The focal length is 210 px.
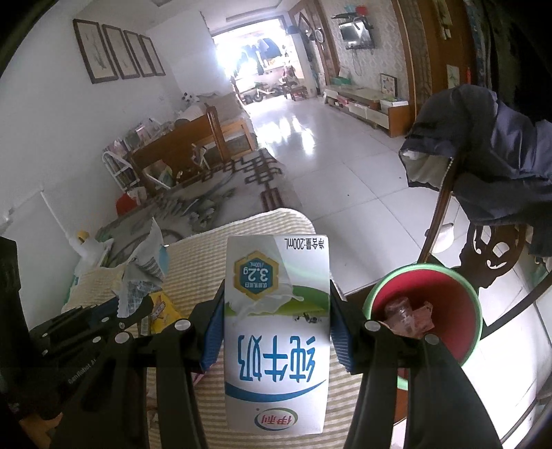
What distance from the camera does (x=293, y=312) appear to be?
0.086 meters

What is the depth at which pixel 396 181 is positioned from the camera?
1.491 metres

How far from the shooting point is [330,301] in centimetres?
8.9

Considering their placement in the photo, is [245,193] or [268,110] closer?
[245,193]

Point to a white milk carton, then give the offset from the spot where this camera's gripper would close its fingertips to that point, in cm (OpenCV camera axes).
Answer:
(276, 331), offset (-0.1, 0.6, -4.5)

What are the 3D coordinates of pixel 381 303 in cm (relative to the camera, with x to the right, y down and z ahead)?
(21.1, 14.3, 37.4)

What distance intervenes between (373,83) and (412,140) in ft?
9.085

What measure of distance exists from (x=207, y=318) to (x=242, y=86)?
564.5cm

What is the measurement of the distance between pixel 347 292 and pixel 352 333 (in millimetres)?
1052

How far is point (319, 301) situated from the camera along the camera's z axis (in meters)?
0.088

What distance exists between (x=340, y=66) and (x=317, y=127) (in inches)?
59.39

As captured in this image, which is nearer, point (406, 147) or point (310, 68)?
point (406, 147)

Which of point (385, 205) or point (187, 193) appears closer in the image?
point (187, 193)

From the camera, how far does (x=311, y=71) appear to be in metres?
3.657

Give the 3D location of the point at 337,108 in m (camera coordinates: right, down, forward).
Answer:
(1.019, -2.074, 3.018)

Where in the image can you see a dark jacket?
[489,152]

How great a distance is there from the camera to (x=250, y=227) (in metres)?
0.437

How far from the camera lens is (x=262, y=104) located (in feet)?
14.911

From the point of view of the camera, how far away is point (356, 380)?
0.196 meters
